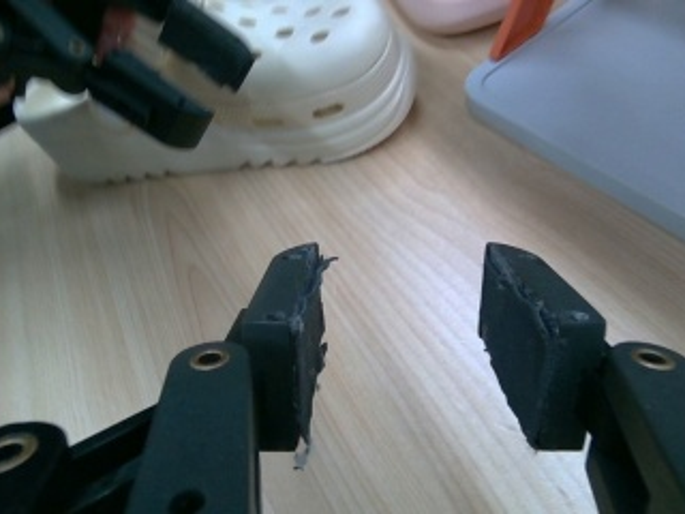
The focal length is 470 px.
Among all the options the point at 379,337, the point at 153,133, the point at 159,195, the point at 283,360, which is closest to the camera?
the point at 283,360

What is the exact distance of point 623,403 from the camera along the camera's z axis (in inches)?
2.43

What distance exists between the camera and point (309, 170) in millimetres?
278

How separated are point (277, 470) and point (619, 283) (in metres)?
0.16

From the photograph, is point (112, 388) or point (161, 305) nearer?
point (112, 388)

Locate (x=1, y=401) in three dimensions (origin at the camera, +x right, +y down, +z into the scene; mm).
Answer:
(-176, 75, 248)

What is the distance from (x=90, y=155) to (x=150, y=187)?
4.1cm

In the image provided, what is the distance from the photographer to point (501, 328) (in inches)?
3.54

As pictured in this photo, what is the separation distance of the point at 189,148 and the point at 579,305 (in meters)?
0.16

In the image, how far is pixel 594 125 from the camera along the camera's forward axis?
226mm

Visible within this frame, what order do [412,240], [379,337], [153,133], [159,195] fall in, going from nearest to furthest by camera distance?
[153,133] → [379,337] → [412,240] → [159,195]

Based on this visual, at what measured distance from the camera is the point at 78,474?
2.49 inches

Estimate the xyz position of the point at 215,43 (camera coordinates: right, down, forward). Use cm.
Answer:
(-5.6, -9.4, 20.6)

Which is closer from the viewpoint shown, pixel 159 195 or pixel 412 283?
pixel 412 283

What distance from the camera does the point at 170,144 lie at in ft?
0.61

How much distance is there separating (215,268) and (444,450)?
0.494 feet

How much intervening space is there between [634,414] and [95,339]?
258 millimetres

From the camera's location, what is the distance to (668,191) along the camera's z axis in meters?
0.19

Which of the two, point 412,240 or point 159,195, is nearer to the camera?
point 412,240

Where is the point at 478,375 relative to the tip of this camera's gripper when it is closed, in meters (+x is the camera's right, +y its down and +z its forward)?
(0.040, 0.041, 0.072)

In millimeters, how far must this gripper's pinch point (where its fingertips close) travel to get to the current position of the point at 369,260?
118

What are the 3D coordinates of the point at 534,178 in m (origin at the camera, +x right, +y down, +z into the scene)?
(0.096, -0.039, 0.228)

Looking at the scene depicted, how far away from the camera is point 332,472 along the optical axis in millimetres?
180

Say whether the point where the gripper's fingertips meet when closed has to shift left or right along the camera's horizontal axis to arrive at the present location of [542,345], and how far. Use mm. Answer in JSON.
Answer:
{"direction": "right", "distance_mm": 18}

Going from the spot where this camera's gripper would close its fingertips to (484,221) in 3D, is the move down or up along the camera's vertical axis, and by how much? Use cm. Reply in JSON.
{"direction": "up", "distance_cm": 2.4}

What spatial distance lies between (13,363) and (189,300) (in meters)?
0.10

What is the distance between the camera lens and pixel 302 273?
92 millimetres
